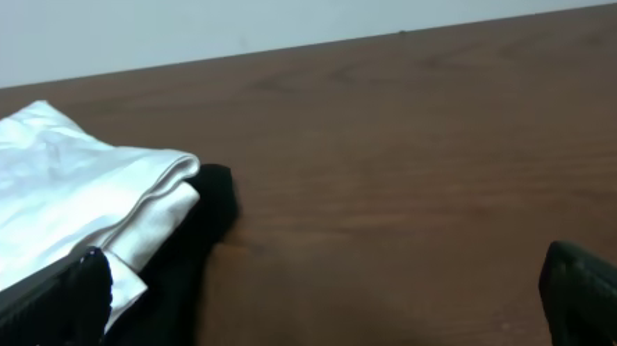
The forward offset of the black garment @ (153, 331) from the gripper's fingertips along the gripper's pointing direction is 8.9 centimeters.
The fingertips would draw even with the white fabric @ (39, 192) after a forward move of 12.8 centimeters.
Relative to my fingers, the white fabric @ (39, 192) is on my left.
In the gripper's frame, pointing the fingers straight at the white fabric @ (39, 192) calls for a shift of 15.0 centimeters left and 7.7 centimeters down.
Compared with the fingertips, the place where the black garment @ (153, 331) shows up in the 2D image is lower.
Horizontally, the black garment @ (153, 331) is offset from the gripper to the left.
